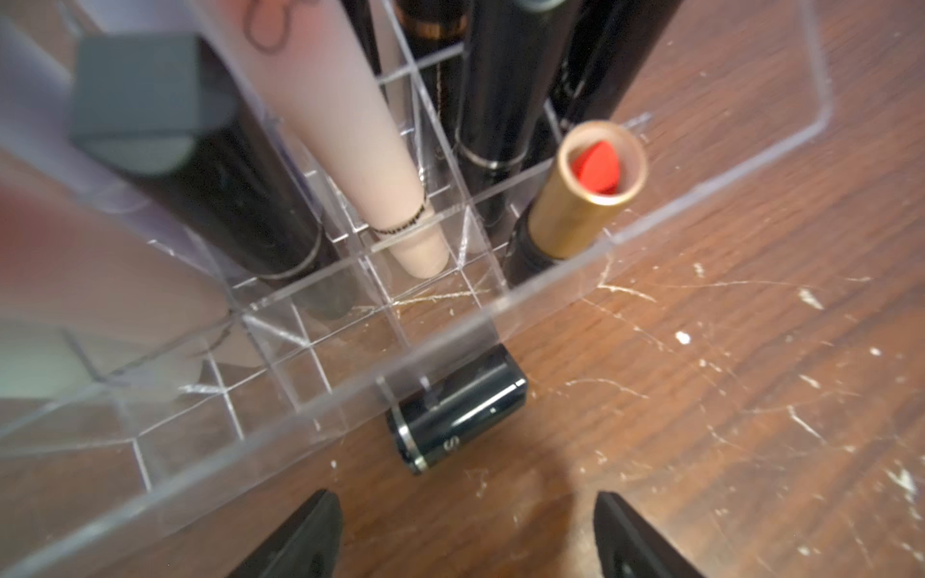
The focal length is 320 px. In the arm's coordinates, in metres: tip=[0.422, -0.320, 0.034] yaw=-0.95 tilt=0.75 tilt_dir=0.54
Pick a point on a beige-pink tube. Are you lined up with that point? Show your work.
Beige-pink tube: at (350, 150)
Spot straight below the gripper: (461, 490)
Gap right in the image ≈ -0.027 m
Gap up in the image ≈ 0.071 m
Image right, in the arm's axes = (cos(yaw), sin(yaw)) = (cos(-0.95), sin(-0.95)) = (0.582, -0.813)
Image up, in the arm's axes = (-sin(yaw), cos(yaw)) = (0.813, 0.582)
Move = gap right · image right + gap up · image up = -0.027 · (0.582, -0.813) + 0.071 · (0.813, 0.582) = (0.042, 0.063) m
Target = tip + move = (0.422, -0.320) + (0.042, 0.063) = (0.464, -0.257) m
Distance to move = √(0.042² + 0.063²) = 0.076 m
Lined up (within 0.02 m)? 0.076 ≥ 0.02, so no
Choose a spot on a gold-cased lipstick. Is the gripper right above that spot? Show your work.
Gold-cased lipstick: at (576, 211)
Spot straight below the gripper: (461, 490)
Gap right in the image ≈ 0.020 m
Gap up in the image ≈ 0.059 m
Image right, in the arm's axes = (cos(yaw), sin(yaw)) = (cos(-0.95), sin(-0.95)) = (0.582, -0.813)
Image up, in the arm's axes = (-sin(yaw), cos(yaw)) = (0.813, 0.582)
Move = gap right · image right + gap up · image up = 0.020 · (0.582, -0.813) + 0.059 · (0.813, 0.582) = (0.060, 0.018) m
Target = tip + move = (0.422, -0.320) + (0.060, 0.018) = (0.482, -0.302) m
Distance to move = √(0.060² + 0.018²) = 0.063 m
Lined up (within 0.02 m)? 0.063 ≥ 0.02, so no
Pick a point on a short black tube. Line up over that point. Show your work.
Short black tube: at (458, 408)
Spot straight below the gripper: (461, 490)
Gap right in the image ≈ -0.002 m
Gap up in the image ≈ 0.023 m
Image right, in the arm's axes = (cos(yaw), sin(yaw)) = (cos(-0.95), sin(-0.95)) = (0.582, -0.813)
Image up, in the arm's axes = (-sin(yaw), cos(yaw)) = (0.813, 0.582)
Move = gap right · image right + gap up · image up = -0.002 · (0.582, -0.813) + 0.023 · (0.813, 0.582) = (0.018, 0.015) m
Target = tip + move = (0.422, -0.320) + (0.018, 0.015) = (0.440, -0.305) m
Distance to move = √(0.018² + 0.015²) = 0.023 m
Lined up before the move (within 0.02 m)? 0.023 ≥ 0.02, so no
